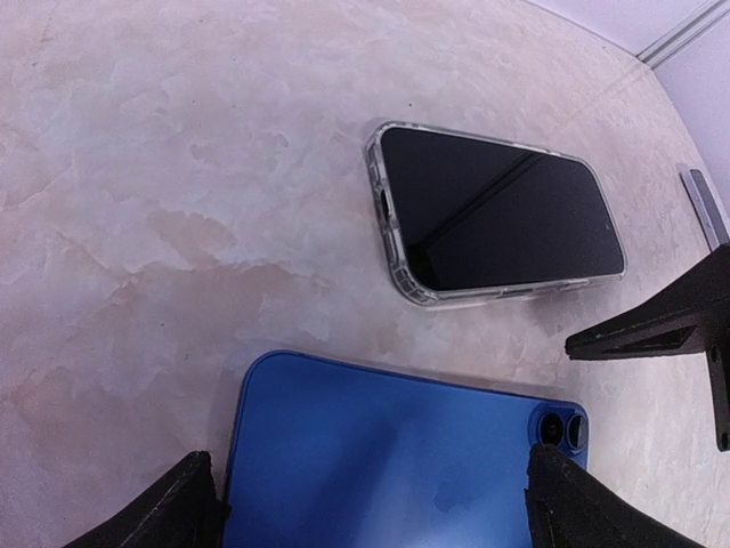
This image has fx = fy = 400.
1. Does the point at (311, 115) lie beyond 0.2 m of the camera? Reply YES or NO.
NO.
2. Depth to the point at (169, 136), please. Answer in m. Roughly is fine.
That's 0.12 m.
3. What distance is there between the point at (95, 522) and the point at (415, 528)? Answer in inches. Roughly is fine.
I get 4 in.
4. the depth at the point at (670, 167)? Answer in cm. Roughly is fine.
About 33 cm from the camera.
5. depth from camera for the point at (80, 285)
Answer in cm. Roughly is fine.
About 10 cm from the camera.
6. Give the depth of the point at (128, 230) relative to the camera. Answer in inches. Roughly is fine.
Close to 4 in.
